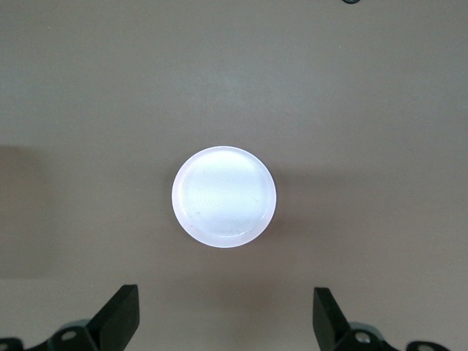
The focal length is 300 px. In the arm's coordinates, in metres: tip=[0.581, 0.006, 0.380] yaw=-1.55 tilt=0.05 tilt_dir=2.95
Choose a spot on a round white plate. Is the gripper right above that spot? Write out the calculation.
Round white plate: at (223, 196)
Spot straight below the gripper: (242, 185)
Gap right in the picture ≈ -0.033 m
Gap up in the picture ≈ -0.020 m
Picture right, in the arm's axes = (cos(yaw), sin(yaw)) = (cos(-1.55), sin(-1.55)) = (0.021, -1.000)
Picture up, in the arm's axes = (-sin(yaw), cos(yaw)) = (1.000, 0.021)
Move = gap right × picture right + gap up × picture up = -0.033 × (0.021, -1.000) + (-0.020) × (1.000, 0.021) = (-0.021, 0.033) m
Target = tip + move = (0.581, 0.006) + (-0.021, 0.033) = (0.560, 0.039) m
Distance to move = √((-0.021)² + 0.033²) = 0.039 m
Lined up (within 0.02 m)? 0.039 ≥ 0.02, so no
